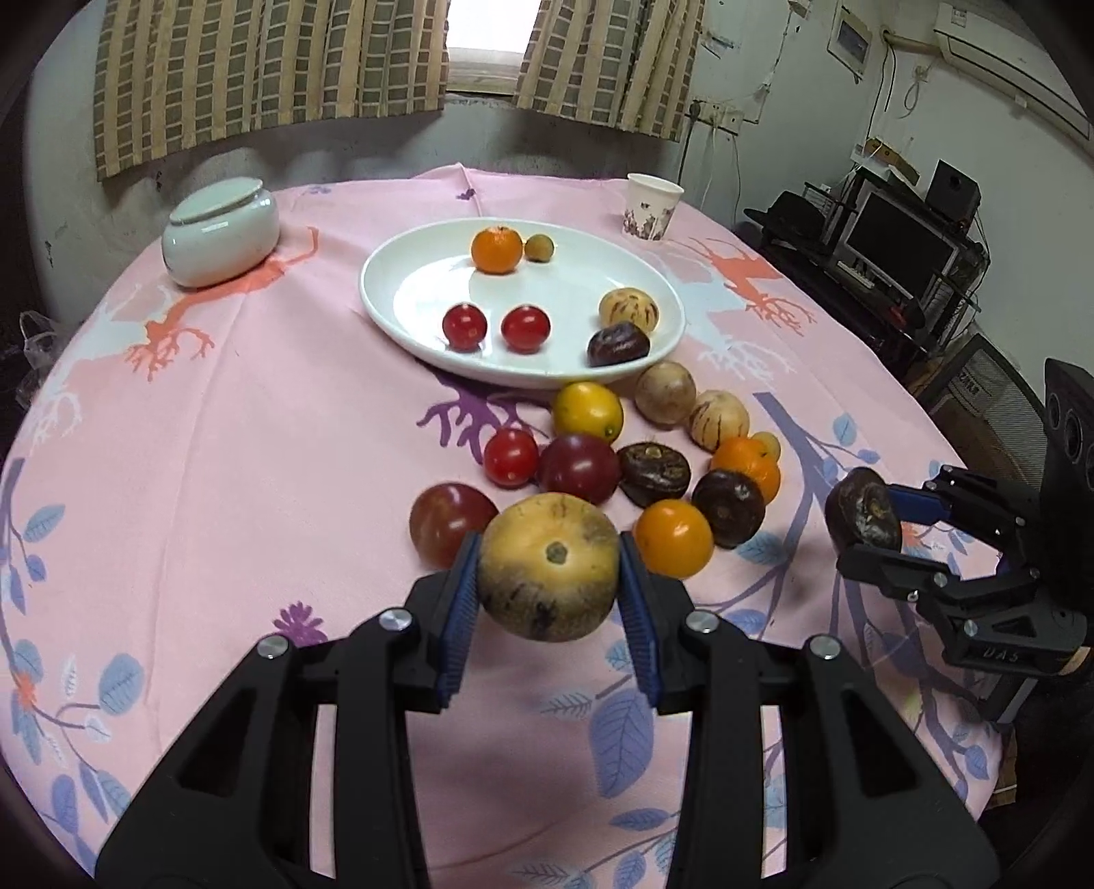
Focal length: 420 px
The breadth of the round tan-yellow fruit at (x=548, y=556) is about 0.04 meters.
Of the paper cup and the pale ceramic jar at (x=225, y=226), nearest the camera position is the pale ceramic jar.
